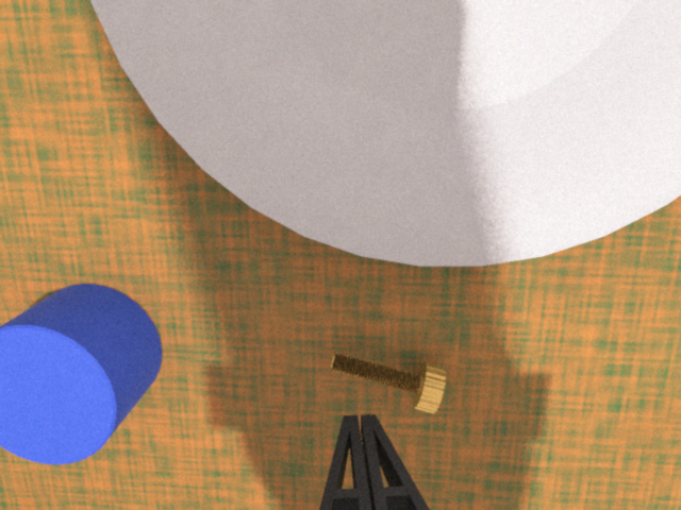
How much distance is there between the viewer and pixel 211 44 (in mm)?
137

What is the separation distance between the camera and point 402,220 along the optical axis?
0.14 meters

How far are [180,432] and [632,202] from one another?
0.16 meters

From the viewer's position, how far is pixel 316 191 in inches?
5.61

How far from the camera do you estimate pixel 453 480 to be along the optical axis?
183 millimetres

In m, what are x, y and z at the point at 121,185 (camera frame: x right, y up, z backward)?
(-0.065, 0.021, -0.162)

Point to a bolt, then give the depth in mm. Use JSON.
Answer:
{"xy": [419, 383], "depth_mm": 162}

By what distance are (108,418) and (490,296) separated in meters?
0.11

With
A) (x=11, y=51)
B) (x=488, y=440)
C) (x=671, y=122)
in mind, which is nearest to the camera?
(x=671, y=122)

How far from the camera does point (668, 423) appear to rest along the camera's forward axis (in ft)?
0.56

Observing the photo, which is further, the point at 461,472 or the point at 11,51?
the point at 461,472

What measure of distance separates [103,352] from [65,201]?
5.0 cm

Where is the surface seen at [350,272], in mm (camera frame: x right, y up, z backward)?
(3, -5, -164)

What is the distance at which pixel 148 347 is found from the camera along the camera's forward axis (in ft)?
0.55

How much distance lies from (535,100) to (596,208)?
0.105ft

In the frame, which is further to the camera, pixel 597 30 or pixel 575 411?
pixel 575 411

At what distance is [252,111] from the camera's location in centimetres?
14.0

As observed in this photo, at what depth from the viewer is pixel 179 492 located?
0.19 m

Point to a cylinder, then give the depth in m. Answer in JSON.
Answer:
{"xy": [73, 372], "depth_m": 0.144}
